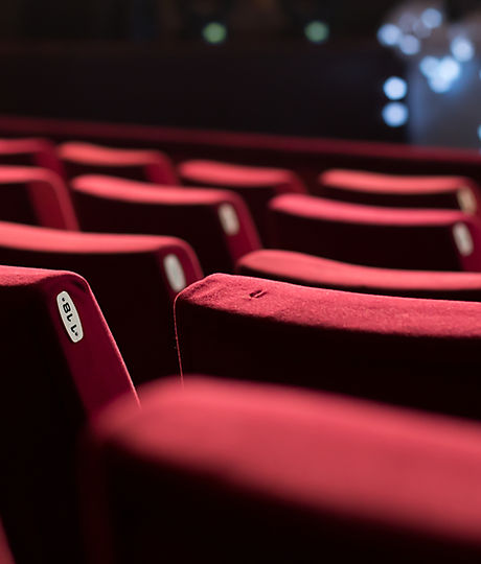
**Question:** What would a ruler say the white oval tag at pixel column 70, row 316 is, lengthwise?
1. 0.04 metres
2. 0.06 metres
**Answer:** 2

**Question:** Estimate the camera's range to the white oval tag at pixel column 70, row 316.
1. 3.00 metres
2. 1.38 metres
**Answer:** 2

